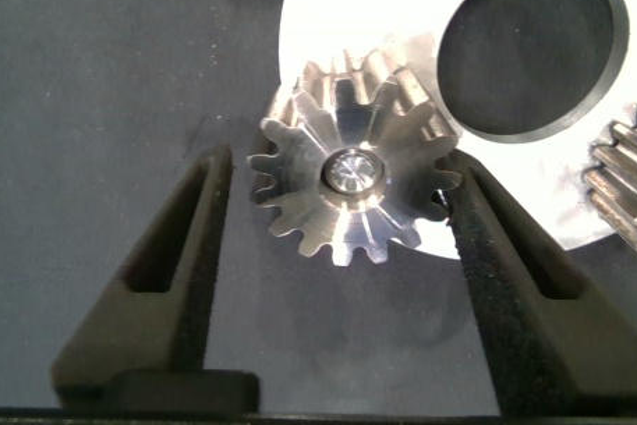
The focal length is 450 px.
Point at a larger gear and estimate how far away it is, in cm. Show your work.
Pixel: (360, 133)
Opposite edges: (296, 231), (422, 89)
Apparent span = sqrt((422 - 296)^2 + (231 - 89)^2) = 190 px
True span ≈ 4.5 cm
Distance from the camera = focal length * true span / apparent span = 450 * 4.5 / 190 = 10.7 cm
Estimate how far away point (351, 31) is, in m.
0.127
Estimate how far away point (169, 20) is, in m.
0.132
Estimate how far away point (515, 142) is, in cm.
13.9
